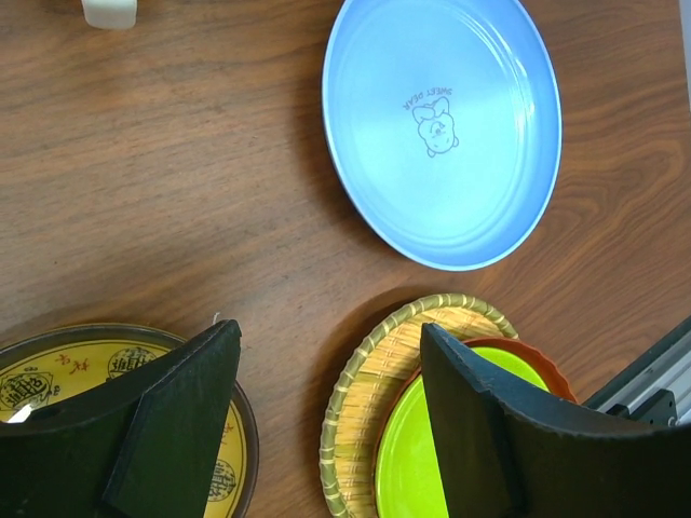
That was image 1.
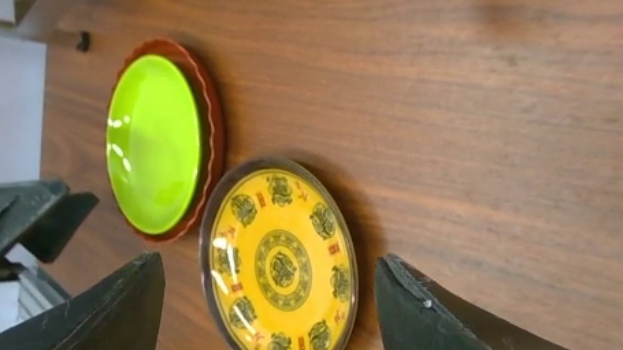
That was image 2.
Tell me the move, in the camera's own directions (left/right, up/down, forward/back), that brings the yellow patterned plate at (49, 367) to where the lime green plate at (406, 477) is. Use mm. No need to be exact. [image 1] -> right: 171, down: 88, forward: 75
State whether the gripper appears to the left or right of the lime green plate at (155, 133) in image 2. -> right
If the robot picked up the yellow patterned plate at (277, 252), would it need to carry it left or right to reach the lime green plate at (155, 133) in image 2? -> left
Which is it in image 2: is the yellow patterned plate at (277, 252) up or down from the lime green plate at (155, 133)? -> down
